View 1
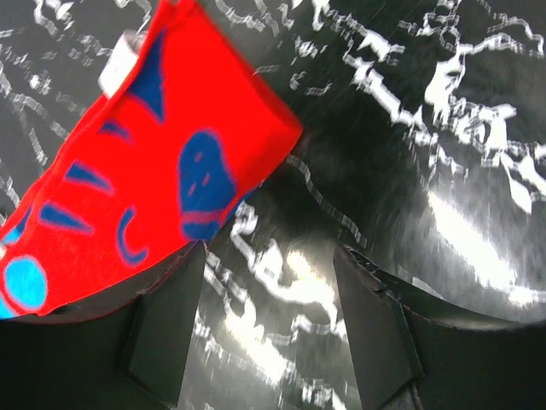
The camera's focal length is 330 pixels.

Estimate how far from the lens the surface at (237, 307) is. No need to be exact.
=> Approx. 22 centimeters
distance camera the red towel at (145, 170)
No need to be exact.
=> Approx. 22 centimeters
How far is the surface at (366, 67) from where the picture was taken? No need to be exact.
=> Approx. 18 centimeters
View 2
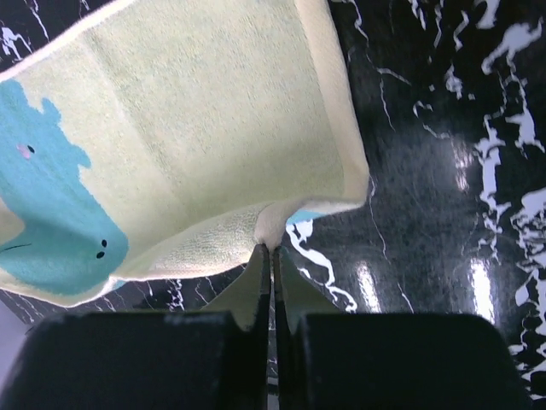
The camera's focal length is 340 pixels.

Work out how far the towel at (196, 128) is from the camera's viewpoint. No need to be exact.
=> Approx. 22 centimeters
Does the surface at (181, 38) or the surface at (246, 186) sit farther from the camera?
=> The surface at (246, 186)
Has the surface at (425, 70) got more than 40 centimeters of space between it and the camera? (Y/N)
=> N
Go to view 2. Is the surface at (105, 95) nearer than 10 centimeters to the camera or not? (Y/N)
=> N
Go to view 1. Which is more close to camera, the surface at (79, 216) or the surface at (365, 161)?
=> The surface at (365, 161)
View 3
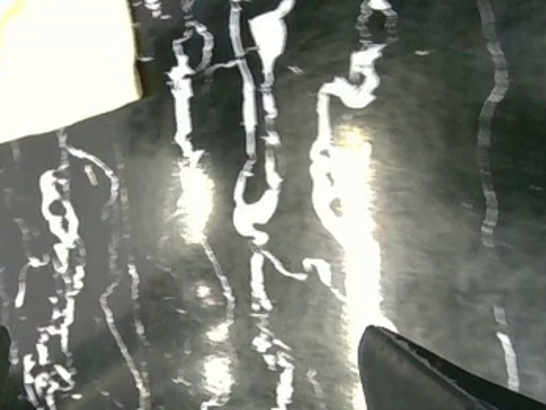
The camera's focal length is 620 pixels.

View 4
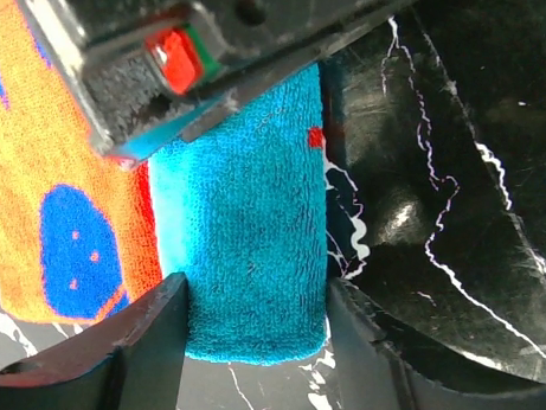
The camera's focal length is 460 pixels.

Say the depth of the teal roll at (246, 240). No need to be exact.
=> Approx. 13 centimeters
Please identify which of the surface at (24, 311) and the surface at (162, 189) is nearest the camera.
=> The surface at (162, 189)
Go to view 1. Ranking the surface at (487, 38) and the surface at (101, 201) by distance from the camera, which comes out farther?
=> The surface at (101, 201)
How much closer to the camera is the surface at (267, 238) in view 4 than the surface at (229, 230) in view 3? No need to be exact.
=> 15 centimeters
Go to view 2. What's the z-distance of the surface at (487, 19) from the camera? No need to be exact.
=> Approx. 13 centimeters
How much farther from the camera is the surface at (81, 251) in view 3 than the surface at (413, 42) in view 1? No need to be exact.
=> 16 centimeters
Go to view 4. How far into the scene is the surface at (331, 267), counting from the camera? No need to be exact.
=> Approx. 15 centimeters
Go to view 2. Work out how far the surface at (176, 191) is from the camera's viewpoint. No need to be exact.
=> Approx. 27 centimeters
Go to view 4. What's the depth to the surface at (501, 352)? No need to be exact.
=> Approx. 13 centimeters
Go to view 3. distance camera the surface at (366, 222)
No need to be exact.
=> Approx. 25 centimeters
